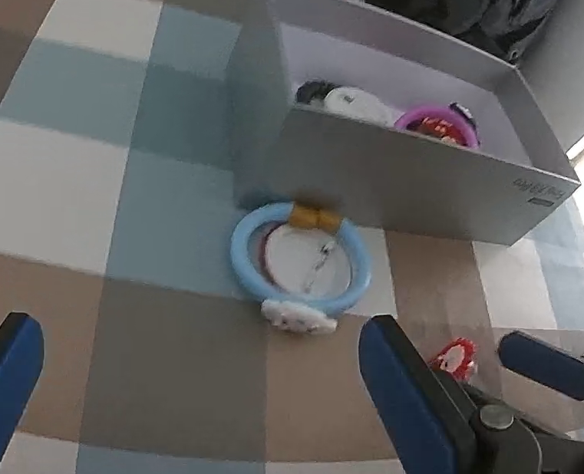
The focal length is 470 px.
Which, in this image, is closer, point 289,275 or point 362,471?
point 362,471

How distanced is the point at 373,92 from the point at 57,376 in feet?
0.757

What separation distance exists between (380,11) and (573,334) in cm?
22.5

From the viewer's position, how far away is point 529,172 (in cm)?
20.7

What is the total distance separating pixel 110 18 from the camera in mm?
232

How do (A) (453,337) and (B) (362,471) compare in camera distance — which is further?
(A) (453,337)

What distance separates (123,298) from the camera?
160mm

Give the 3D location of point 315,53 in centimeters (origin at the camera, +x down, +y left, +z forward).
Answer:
(-10.0, -1.5, 24.6)

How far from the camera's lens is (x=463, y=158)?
7.50 inches

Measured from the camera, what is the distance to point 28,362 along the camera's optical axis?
0.301ft

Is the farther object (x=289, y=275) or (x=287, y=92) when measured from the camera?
(x=289, y=275)

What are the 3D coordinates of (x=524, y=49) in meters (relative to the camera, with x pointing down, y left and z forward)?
(-0.213, -0.291, 0.491)

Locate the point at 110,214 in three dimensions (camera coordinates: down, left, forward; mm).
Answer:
(-8, 70, 174)

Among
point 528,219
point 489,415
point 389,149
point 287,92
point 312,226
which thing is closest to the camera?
point 489,415

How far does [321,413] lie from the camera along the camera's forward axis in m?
0.170

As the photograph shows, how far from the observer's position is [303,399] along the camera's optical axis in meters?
0.170

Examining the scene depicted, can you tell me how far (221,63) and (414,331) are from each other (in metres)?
0.173

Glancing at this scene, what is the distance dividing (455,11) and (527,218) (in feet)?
1.151

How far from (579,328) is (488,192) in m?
0.134

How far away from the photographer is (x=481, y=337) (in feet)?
0.739

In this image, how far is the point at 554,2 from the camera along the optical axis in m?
0.451

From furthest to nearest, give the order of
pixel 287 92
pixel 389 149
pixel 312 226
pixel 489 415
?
1. pixel 312 226
2. pixel 389 149
3. pixel 287 92
4. pixel 489 415

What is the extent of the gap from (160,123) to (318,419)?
146mm
